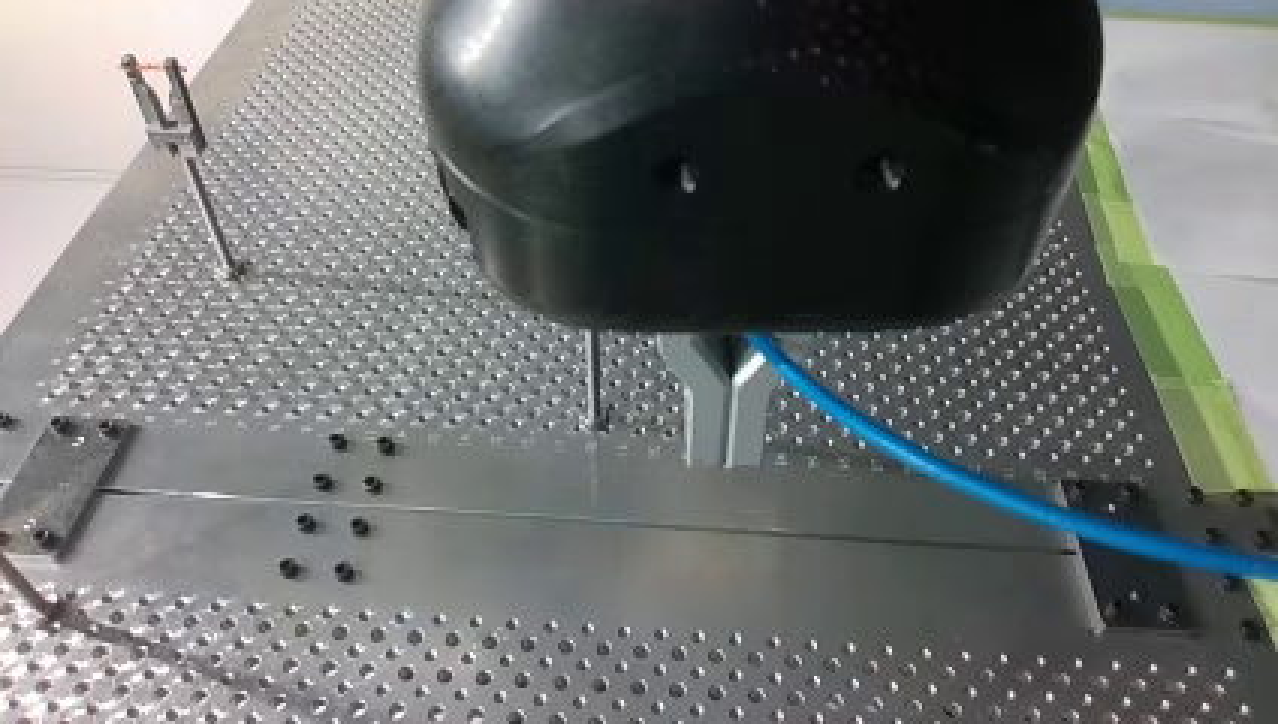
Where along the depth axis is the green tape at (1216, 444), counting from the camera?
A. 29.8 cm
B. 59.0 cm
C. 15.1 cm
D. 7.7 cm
B
